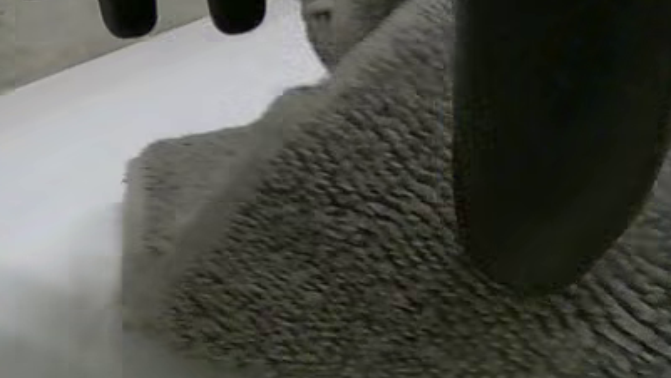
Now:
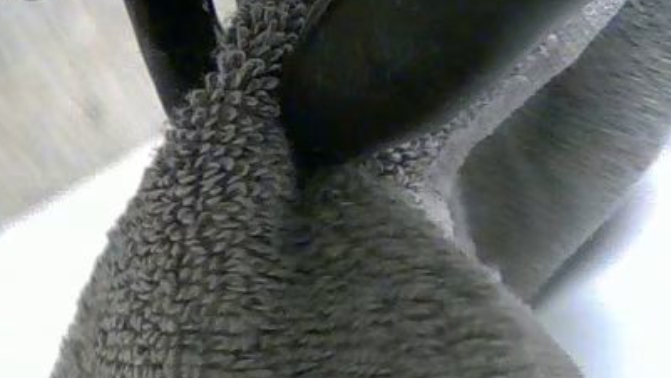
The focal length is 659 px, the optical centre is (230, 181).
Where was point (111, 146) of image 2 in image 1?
[7, 66]
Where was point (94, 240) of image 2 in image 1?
out of view
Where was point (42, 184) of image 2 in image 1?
out of view
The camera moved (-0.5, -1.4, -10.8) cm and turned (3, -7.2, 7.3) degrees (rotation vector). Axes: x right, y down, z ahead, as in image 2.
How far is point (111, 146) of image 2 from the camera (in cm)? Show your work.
Match in image 1: (7, 66)
Lens distortion: small
With the camera's turn undone = (7, 66) rotated by (-3, 7.2, -7.3) degrees = (87, 127)
Shift in x = 87 - 111 = -24 px
Pixels from centre = 87 - 230 = -143 px
Depth = (focal length * move right - pixels from centre * move ahead) / shift = (659 * (-0.5) - (-143) * (-10.8)) / (-24) = (-329.5 - 1544.4) / (-24) = -1873.9 / (-24) = 78.1 cm
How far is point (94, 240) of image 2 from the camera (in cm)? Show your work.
Match in image 1: out of view, so can't triangulate
Estimated depth ~ 57.1 cm
